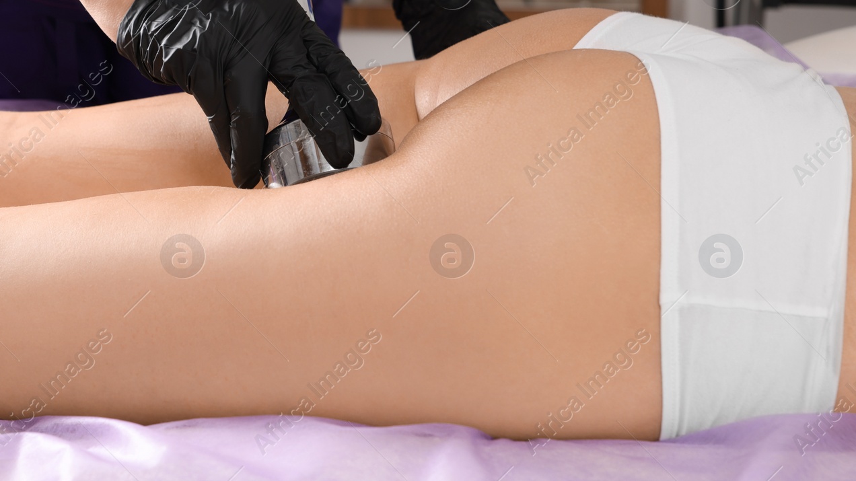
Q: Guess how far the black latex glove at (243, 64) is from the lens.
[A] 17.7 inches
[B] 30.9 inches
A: B
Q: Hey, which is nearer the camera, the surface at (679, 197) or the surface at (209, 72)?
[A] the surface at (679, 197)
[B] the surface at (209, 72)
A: A
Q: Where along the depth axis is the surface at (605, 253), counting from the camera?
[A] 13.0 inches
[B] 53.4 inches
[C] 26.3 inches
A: C
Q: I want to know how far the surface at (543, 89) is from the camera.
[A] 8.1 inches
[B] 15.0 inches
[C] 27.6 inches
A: C
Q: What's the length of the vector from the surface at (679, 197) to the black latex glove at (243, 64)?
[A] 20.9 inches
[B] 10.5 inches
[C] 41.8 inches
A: B
